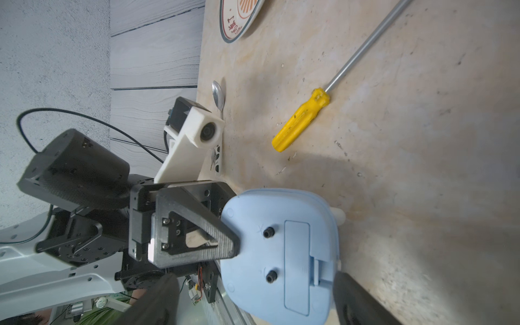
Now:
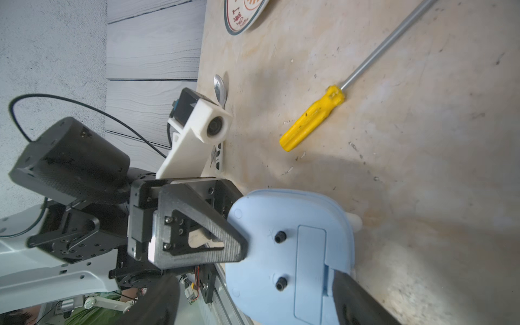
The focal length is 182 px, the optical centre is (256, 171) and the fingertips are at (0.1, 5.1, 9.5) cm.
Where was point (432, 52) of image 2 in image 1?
[404, 54]
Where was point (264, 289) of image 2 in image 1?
[256, 283]
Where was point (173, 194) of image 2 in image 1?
[169, 197]
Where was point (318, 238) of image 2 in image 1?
[302, 231]
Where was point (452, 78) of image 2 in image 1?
[422, 78]
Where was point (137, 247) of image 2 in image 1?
[137, 248]
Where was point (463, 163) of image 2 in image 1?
[434, 157]
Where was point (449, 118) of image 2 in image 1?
[420, 115]
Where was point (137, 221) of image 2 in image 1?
[137, 224]
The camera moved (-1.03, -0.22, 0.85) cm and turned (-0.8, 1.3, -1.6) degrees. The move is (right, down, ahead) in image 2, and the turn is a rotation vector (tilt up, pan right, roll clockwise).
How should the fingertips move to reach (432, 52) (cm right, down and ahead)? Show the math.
Same point in image 1: (404, 54)
Lens distortion: small
Without the rotation = (404, 54) rotated by (0.8, -1.3, 1.6) degrees = (402, 57)
Parallax in x = 402 - 432 = -30 px
Pixels from centre = 402 - 256 = 146 px
Depth = (focal length · move right - pixels from centre · move ahead) / parallax = (182 · (-1.03) - 146 · 0.85) / (-30) = (-187.46 - 124.1) / (-30) = -311.56 / (-30) = 10.4 cm
Right of the camera ≈ 10.1 cm
Down from the camera ≈ -6.4 cm
Offset = (right, down, depth) - fingertips = (10.1, -6.4, 10.4) - (0.1, 5.1, 9.5) = (10.0, -11.5, 0.9) cm
Would the fingertips close on that exact spot? no
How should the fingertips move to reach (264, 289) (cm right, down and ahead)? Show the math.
Same point in image 1: (256, 283)
Lens distortion: small
Without the rotation = (256, 283) rotated by (0.8, -1.3, 1.6) degrees = (249, 279)
Parallax in x = 249 - 264 = -15 px
Pixels from centre = 249 - 256 = -7 px
Depth = (focal length · move right - pixels from centre · move ahead) / parallax = (182 · (-1.03) - (-7) · 0.85) / (-15) = (-187.46 - (-5.95)) / (-15) = -181.51 / (-15) = 12.1 cm
Right of the camera ≈ 0.5 cm
Down from the camera ≈ 7.3 cm
Offset = (right, down, depth) - fingertips = (0.5, 7.3, 12.1) - (0.1, 5.1, 9.5) = (0.4, 2.2, 2.6) cm
Would the fingertips close on that exact spot? no
